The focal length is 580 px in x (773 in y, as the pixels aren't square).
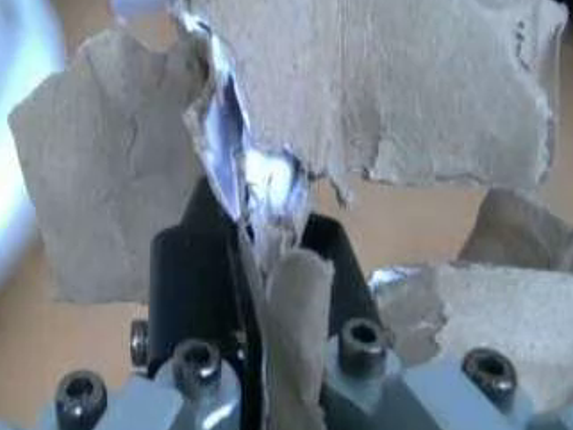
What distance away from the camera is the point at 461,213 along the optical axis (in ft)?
1.631

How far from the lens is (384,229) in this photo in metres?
0.489

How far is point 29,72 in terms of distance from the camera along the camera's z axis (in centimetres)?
40.0

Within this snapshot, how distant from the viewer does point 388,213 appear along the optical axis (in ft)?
1.633

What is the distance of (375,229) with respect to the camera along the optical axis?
48.9 centimetres
